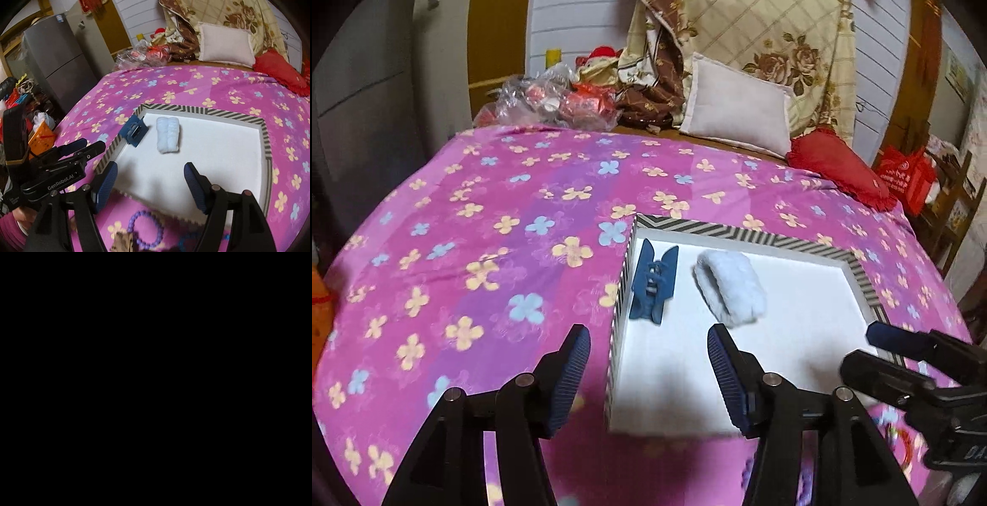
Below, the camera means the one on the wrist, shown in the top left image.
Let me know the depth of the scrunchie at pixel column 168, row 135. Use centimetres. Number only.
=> 23.2
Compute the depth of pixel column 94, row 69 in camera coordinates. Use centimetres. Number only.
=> 142.8
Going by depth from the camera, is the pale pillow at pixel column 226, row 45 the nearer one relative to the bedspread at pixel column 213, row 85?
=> no
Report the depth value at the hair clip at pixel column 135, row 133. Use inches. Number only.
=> 11.2
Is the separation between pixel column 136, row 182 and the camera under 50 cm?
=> yes
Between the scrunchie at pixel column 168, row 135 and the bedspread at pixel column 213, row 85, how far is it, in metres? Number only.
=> 0.256
